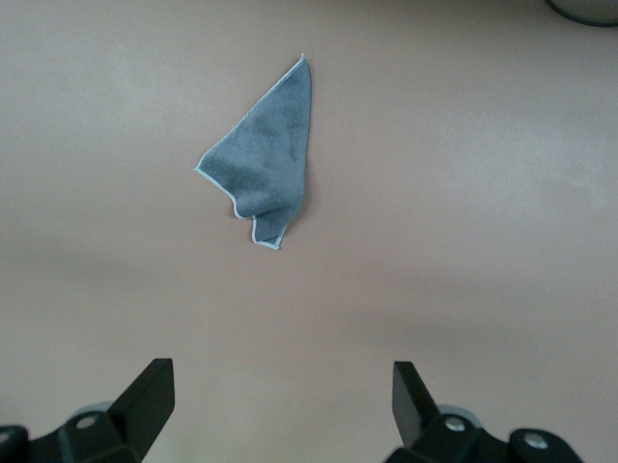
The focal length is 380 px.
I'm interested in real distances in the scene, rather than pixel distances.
How far is the spot at (400, 164) located from the spot at (337, 236)? Round it. Reply in plain English.
=> 15 centimetres
Estimate depth: the spot at (131, 447). Round it. Reply in plain English.
=> Depth: 12 centimetres.
Say whether the spot at (337, 236) is located less than 24 centimetres from the camera that shot this. Answer yes or no.
=> No
From where this photo was taken, how far away is the spot at (316, 231)? Round it. Reply in plain English.
=> 58 centimetres or so.
Is the spot at (189, 56) located more distant from the camera compared to the spot at (389, 444)? Answer yes or no.
=> No
Given 91 centimetres, is the spot at (400, 164) nearer the camera than that? Answer yes or no.
=> Yes
Give an estimate of the distance between the spot at (131, 447) and the spot at (389, 444). Round it. Reply in plain English.
=> My estimate is 64 centimetres.
What distance separates the spot at (486, 326) from the spot at (189, 56)? Round it. Reply in plain English.
=> Somewhere around 63 centimetres.
